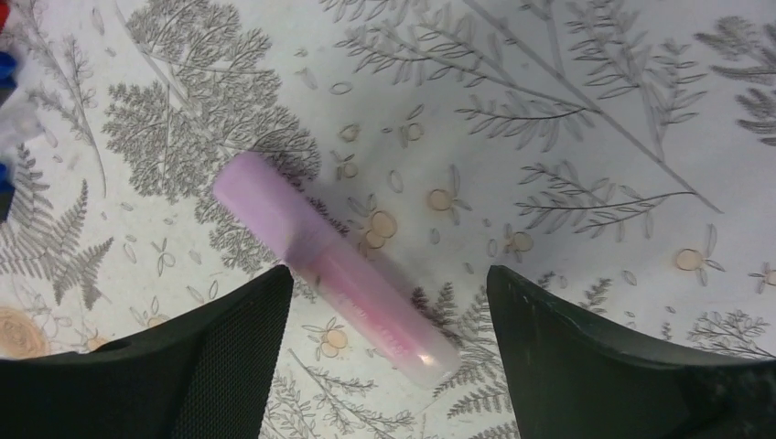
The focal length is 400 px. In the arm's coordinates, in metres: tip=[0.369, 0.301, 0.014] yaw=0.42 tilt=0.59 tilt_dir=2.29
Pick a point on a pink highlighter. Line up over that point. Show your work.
Pink highlighter: pixel (254, 192)
Where the gripper would land: (394, 262)
Gap right in the picture ≈ -0.048 m
Gap up in the picture ≈ 0.030 m
Picture right, in the arm's axes = (cos(yaw), sin(yaw)) = (cos(0.42), sin(0.42)) = (0.913, 0.408)
Picture up, in the arm's axes = (-sin(yaw), cos(yaw)) = (-0.408, 0.913)
Move = gap right × picture right + gap up × picture up = -0.048 × (0.913, 0.408) + 0.030 × (-0.408, 0.913) = (-0.056, 0.008) m
Target = tip + move = (0.369, 0.301) + (-0.056, 0.008) = (0.313, 0.309) m
Distance to move = √((-0.056)² + 0.008²) = 0.057 m
Already lined up (within 0.02 m)? 0.057 ≥ 0.02, so no
